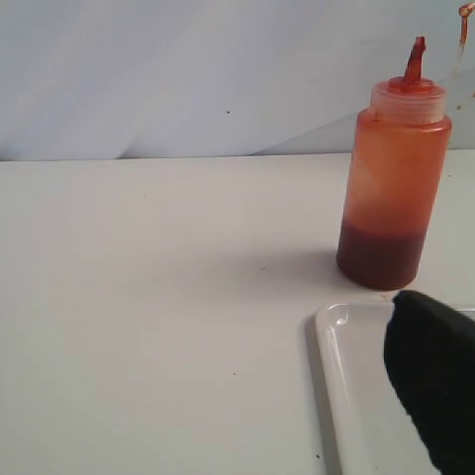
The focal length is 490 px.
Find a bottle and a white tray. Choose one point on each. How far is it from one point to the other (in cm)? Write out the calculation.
Bottle: pixel (390, 183), depth ≈ 39.6 cm
White tray: pixel (339, 347), depth ≈ 38.5 cm
Offset in the image plane ≈ 13.7 cm
Depth offset = 39.6 - 38.5 = 1.1 cm
Straight-line distance = √(offset in the image plane² + depth offset²) = √(13.7² + 1.1²) = 13.7 cm
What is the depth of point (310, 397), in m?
0.35
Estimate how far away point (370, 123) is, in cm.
38.9
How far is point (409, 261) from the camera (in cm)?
43.5
